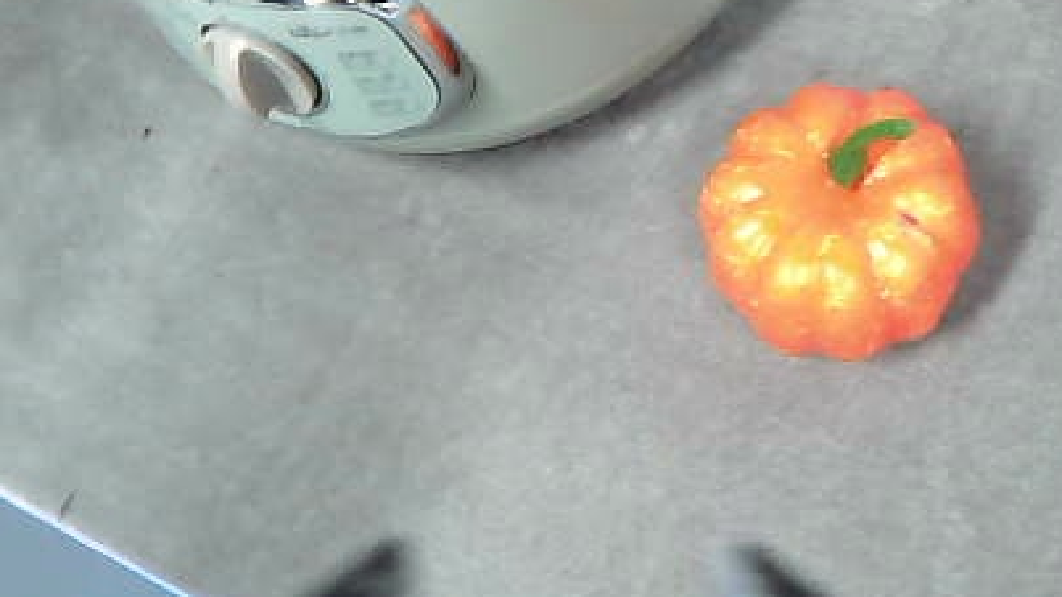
Input: Ignore everything else; how wide is the orange pumpkin? Tell me briefly.
Output: 77 mm, roughly.
